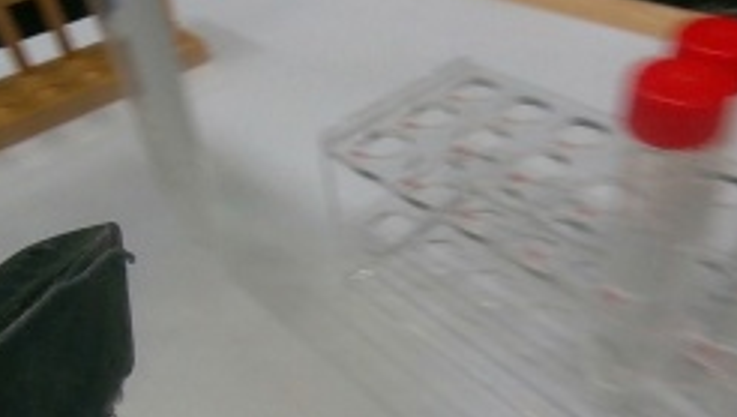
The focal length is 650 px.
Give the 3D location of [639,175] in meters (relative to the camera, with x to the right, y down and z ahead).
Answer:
(0.059, -0.007, 0.139)

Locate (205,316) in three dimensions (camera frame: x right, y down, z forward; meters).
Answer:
(-0.067, 0.045, 0.269)

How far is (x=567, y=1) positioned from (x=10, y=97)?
0.415 meters

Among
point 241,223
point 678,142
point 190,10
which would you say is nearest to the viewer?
point 678,142

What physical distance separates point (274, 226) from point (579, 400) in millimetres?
158

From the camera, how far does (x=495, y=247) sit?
0.604ft

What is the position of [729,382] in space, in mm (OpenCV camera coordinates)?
(79, 38, 141)

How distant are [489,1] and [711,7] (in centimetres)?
169.4

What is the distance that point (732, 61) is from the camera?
0.138 metres

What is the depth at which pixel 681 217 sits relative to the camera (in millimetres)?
148

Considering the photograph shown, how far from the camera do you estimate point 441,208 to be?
198 millimetres

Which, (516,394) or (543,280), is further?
(516,394)

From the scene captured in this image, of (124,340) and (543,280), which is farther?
(543,280)

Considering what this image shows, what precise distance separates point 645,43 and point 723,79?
1.041 feet

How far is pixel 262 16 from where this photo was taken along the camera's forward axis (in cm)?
51.4

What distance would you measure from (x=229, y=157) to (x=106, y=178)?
0.067 meters

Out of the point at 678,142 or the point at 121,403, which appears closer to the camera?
the point at 678,142

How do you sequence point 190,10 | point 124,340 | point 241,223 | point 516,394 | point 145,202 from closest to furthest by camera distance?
point 124,340 < point 516,394 < point 241,223 < point 145,202 < point 190,10

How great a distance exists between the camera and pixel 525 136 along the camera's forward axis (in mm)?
222

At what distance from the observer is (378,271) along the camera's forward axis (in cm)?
27.9

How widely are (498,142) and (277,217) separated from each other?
5.12 inches

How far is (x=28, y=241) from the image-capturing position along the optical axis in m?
0.321

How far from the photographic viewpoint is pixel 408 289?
0.268 meters
